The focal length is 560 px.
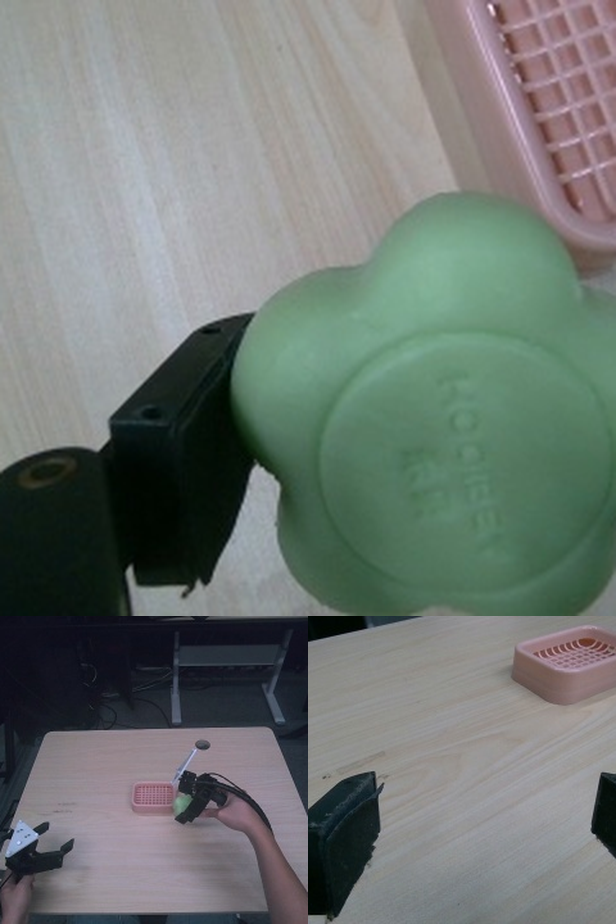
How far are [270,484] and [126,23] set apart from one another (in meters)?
0.162

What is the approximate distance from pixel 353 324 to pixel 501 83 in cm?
10.6

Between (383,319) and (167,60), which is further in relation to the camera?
(167,60)

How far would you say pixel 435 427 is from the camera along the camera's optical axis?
63 millimetres

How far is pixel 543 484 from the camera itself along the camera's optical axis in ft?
0.206

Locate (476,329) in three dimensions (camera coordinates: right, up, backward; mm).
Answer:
(19, -2, -60)

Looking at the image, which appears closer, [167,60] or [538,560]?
[538,560]

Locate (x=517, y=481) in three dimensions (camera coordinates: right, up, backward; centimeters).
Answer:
(2.5, -2.1, -6.3)

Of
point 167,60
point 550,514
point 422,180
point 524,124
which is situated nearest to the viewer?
point 550,514

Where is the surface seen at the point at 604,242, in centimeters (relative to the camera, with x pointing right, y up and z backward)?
(7.4, 1.6, -13.0)

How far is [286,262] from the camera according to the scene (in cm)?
18.1

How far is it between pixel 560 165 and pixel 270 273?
9.4cm

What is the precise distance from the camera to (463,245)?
0.062m

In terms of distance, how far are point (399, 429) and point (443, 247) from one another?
0.022 metres

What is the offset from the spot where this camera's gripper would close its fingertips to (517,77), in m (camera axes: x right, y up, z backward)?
(0.029, 0.069, -0.030)

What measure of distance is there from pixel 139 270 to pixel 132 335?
2.1 centimetres

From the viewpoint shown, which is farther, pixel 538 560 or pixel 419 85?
pixel 419 85

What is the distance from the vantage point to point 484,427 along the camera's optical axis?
6.2cm

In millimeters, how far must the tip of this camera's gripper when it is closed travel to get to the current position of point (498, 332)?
50

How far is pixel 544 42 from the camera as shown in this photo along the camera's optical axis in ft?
0.497

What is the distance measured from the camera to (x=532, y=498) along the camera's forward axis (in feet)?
0.208

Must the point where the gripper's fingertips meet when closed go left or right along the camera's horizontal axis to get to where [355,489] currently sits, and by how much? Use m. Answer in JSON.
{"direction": "left", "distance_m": 0.020}

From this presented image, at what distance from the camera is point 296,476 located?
2.80 inches

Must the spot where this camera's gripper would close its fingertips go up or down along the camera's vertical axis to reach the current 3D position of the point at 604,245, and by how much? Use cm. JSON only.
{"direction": "up", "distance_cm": 2.4}

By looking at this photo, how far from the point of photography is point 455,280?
0.061m

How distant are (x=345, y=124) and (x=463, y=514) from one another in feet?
0.473

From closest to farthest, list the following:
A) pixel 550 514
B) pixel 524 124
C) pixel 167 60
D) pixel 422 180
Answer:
pixel 550 514 → pixel 524 124 → pixel 422 180 → pixel 167 60
